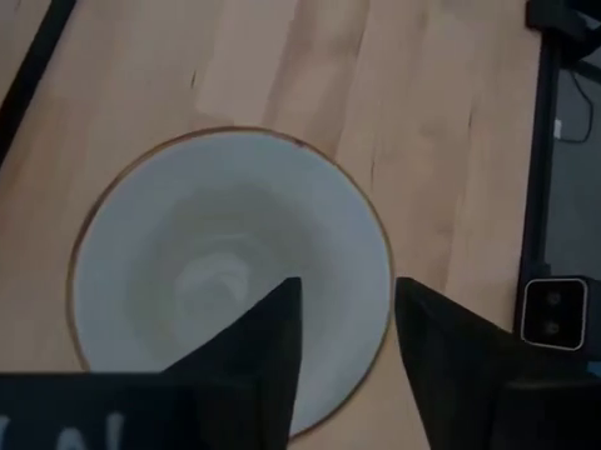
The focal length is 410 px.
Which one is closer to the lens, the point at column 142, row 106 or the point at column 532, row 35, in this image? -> the point at column 142, row 106
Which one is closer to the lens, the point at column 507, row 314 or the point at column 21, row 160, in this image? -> the point at column 21, row 160
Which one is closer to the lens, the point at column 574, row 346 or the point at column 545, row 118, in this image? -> the point at column 574, row 346
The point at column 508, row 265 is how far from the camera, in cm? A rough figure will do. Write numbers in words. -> twenty-eight centimetres
